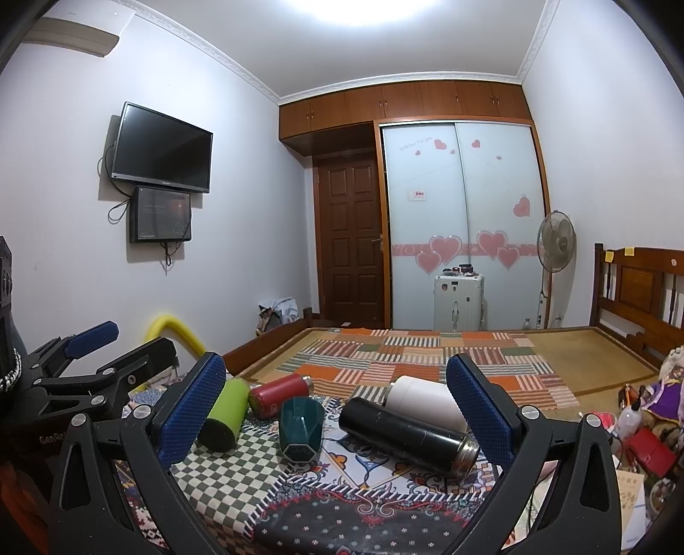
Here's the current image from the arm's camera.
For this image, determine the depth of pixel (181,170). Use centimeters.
128.0 centimeters.
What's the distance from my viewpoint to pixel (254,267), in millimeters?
2192 millimeters.
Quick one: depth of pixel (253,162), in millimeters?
2103 millimeters.
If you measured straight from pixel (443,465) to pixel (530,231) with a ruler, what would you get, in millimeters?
2345 millimeters.
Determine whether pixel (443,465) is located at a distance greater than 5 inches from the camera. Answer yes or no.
Yes.
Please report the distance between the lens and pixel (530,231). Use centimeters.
182.7 centimeters.
